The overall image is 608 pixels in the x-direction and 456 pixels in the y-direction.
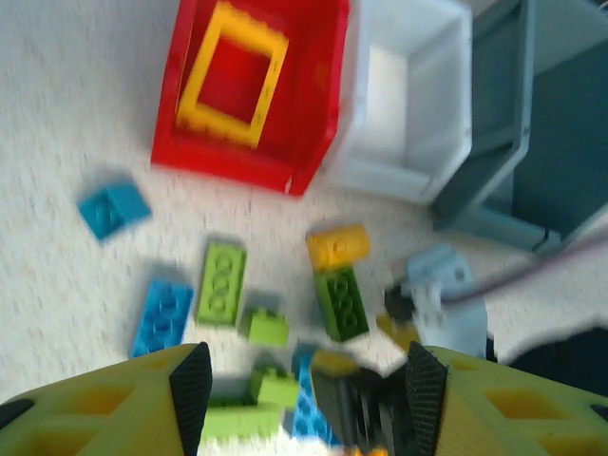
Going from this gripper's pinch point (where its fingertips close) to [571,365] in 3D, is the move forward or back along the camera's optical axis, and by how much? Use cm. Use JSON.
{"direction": "forward", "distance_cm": 3.4}

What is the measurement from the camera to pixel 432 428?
0.077 meters

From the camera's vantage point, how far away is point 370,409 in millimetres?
211

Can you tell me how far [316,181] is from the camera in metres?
0.348

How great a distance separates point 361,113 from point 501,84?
150 mm

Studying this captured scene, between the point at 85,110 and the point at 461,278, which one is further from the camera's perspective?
the point at 85,110

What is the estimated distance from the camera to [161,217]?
11.34 inches

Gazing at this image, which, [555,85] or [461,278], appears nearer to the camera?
[461,278]

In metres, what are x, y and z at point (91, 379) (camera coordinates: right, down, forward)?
(-0.040, 0.029, 0.069)

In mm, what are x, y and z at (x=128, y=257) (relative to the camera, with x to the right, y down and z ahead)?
(-131, 23, 276)

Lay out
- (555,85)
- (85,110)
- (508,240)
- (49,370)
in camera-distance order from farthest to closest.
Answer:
(555,85), (508,240), (85,110), (49,370)

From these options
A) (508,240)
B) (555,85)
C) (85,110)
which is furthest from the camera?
(555,85)

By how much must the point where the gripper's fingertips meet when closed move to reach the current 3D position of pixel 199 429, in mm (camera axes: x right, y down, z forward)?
(-26, 13, -7)

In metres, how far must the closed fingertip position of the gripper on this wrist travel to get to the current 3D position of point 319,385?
0.170

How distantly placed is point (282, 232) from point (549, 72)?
0.389m

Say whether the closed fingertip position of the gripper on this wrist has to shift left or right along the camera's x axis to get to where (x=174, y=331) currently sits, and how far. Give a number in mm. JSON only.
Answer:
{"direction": "left", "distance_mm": 94}

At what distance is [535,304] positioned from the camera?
17.91 inches

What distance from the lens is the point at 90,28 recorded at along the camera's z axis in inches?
11.09

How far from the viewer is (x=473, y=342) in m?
0.215

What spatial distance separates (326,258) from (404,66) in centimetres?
24.0

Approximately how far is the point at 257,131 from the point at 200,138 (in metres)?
0.044

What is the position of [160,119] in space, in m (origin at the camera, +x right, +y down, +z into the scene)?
(-0.096, -0.072, 0.245)

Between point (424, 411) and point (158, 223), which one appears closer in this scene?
point (424, 411)

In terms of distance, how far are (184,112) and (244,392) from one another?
224 mm

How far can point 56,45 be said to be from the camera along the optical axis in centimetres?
27.1

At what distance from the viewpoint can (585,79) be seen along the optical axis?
15.91 inches

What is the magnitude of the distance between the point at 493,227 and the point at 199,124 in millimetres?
286
